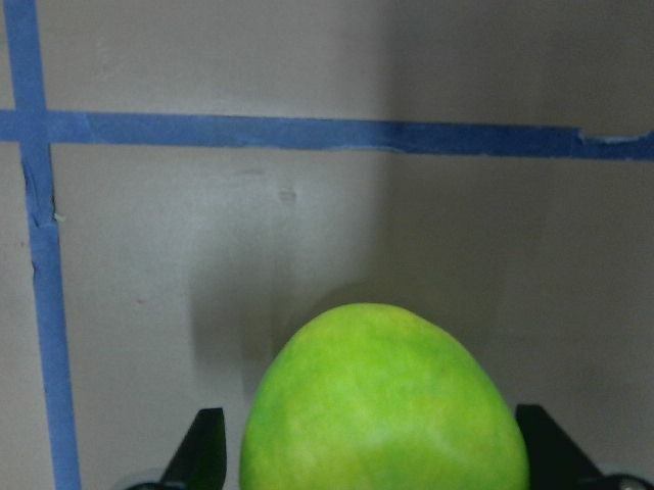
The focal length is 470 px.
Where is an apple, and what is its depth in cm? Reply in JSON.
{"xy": [373, 402], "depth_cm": 12.8}
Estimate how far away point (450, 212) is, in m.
0.16
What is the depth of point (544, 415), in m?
0.13
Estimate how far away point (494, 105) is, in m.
0.15
